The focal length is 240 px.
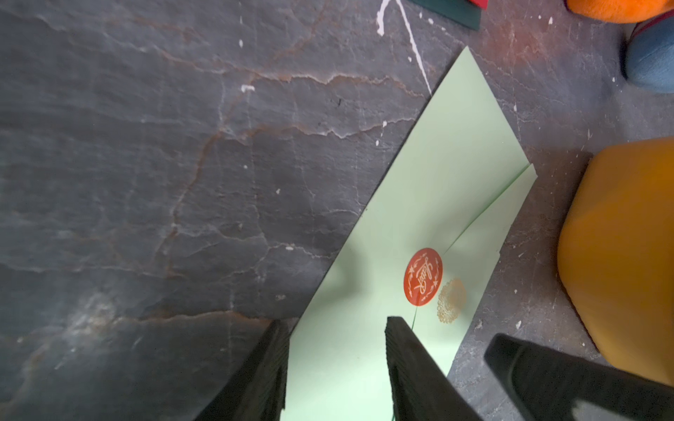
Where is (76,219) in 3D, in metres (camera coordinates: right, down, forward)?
(-0.075, 0.005, 0.068)

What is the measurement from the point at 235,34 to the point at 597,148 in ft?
1.074

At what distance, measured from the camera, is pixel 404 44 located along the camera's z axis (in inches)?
4.59

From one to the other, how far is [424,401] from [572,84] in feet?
0.875

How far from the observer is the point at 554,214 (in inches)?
7.85

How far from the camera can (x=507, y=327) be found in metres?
0.176

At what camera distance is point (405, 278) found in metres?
0.126

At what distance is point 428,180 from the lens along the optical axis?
0.129m

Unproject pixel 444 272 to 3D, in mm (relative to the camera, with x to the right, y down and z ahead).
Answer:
(64, 39, 140)

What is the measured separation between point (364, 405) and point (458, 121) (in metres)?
0.152

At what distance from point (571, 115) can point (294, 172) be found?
0.250 metres

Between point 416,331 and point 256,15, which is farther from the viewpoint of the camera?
point 416,331

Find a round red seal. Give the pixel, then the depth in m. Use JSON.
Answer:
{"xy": [422, 277], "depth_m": 0.132}

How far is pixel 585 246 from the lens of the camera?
0.592ft

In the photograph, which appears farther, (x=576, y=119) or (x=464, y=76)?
(x=576, y=119)

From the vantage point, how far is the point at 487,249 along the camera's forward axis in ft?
0.520

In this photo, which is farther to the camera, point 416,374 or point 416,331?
point 416,331

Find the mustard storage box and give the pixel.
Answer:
[620, 255]

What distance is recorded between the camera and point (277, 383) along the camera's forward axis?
0.272ft
